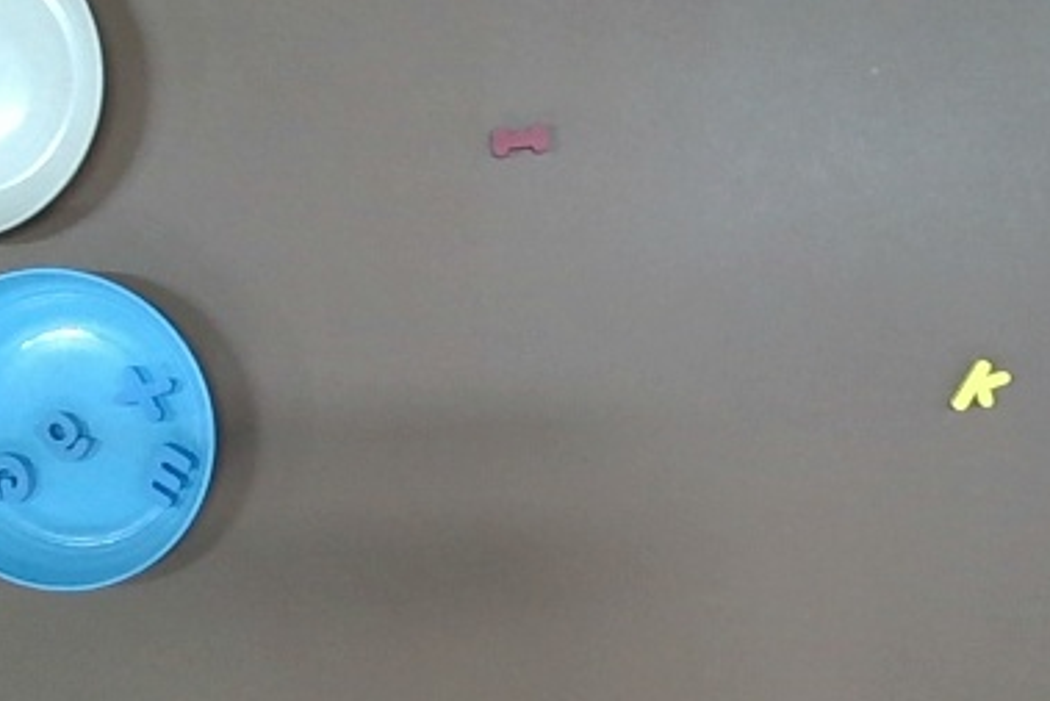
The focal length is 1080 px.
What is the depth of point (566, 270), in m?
0.644
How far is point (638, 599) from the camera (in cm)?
66.1
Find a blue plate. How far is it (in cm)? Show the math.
Location: (54, 405)
Edges: (56, 270), (56, 588)
Span in the image = 588 − 270 = 318 px
Physical span ≈ 19.5 cm
Depth = focal length × physical span / span in the image = 1080 × 19.5 / 318 = 66.2 cm
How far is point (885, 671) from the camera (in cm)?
65.7
